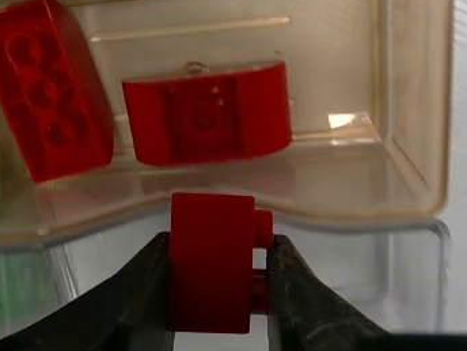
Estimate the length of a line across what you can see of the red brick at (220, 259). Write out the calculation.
True span ≈ 3.3 cm
Edge pixels: (218, 332), (222, 194)
Span in pixels = √((222 − 218)² + (332 − 194)²) = 138 px
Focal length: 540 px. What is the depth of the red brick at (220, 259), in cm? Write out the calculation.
Distance = focal length × true span / span in pixels = 540 × 3.3 / 138 = 12.9 cm
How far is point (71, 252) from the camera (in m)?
0.245
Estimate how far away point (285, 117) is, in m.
0.202
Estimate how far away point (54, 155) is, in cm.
20.1
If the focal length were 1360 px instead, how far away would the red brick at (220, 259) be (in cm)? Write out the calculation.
Distance = focal length × true span / span in pixels = 1360 × 3.3 / 138 = 32.5 cm
